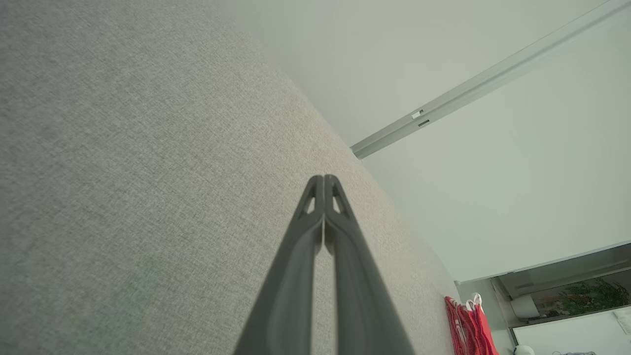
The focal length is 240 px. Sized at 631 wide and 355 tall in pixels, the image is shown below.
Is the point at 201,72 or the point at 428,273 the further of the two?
the point at 428,273

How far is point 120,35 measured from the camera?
0.19 metres

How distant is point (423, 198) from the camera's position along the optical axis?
37.73 inches

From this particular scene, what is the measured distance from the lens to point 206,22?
29.1cm

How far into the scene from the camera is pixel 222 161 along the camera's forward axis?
0.698 feet

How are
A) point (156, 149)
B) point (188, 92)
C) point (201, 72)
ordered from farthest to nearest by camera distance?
1. point (201, 72)
2. point (188, 92)
3. point (156, 149)

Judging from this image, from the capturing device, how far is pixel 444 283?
574mm

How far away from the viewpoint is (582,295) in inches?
120.05

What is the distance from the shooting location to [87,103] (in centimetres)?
15.2

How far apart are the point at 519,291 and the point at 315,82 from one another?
473.3 cm

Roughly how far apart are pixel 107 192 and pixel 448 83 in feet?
2.56

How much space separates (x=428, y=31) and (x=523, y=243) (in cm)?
104.2

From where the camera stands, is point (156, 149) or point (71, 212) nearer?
point (71, 212)

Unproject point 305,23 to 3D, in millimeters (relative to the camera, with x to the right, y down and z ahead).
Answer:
(-27, -383, 628)

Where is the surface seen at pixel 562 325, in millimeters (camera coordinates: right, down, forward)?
(3247, 2062, 2958)

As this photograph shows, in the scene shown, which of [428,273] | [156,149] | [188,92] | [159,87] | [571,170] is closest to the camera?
[156,149]

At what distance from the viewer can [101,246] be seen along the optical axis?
5.11 inches

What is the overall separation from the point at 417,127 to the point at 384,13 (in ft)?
1.15

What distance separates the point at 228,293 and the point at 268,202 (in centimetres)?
8.6

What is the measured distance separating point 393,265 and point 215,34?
0.41 metres

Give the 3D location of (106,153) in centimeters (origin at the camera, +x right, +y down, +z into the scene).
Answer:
(-13.4, -1.0, 14.9)

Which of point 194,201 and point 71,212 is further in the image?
point 194,201

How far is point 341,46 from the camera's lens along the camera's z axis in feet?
2.14
